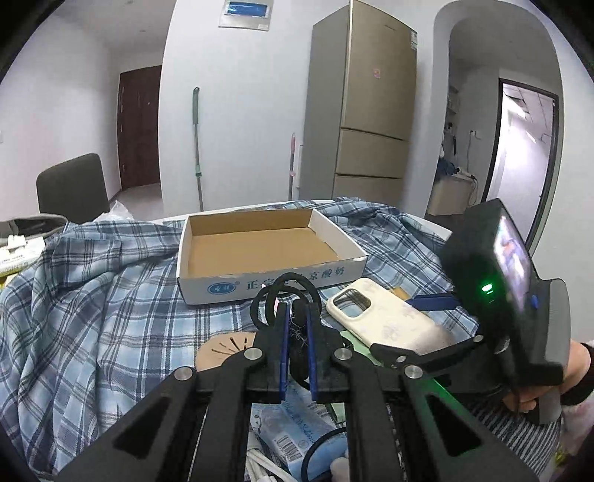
> distance pixel (248, 385) and pixel (221, 126)
In metres, please. Use a full sentence.
The vector from pixel (248, 385) to pixel (221, 126) has a length of 1.448 metres.
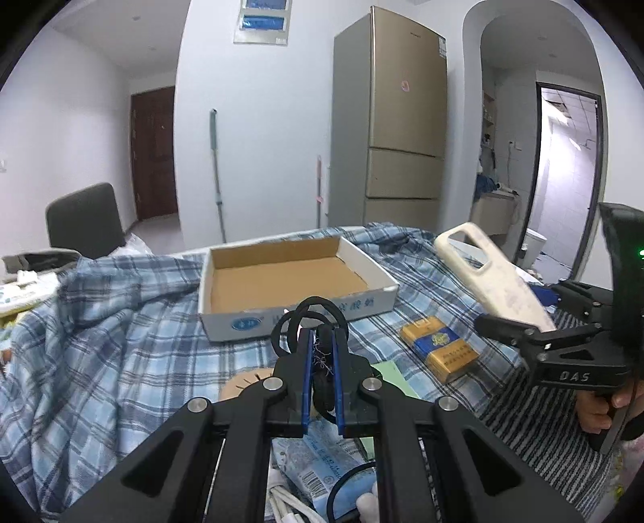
> distance pixel (309, 281) and pixel (468, 154)
In metres, please. Use a full sentence.
The vector from pixel (309, 281) to pixel (468, 154) has a length of 1.624 metres.
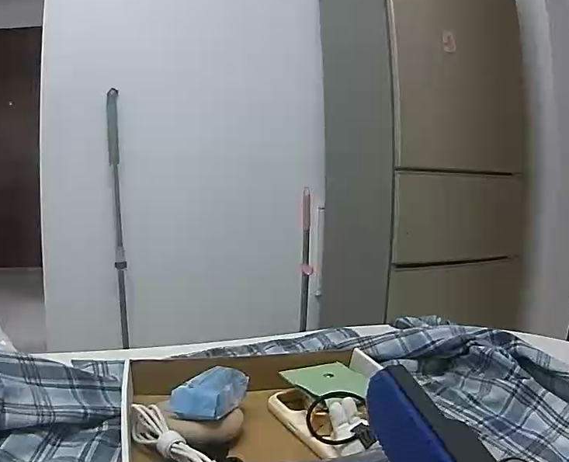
> distance pixel (44, 117) and pixel (338, 65)
In metres, please. Use a full sentence.
The vector from pixel (44, 117) to pixel (338, 65) has a length of 0.954 metres.
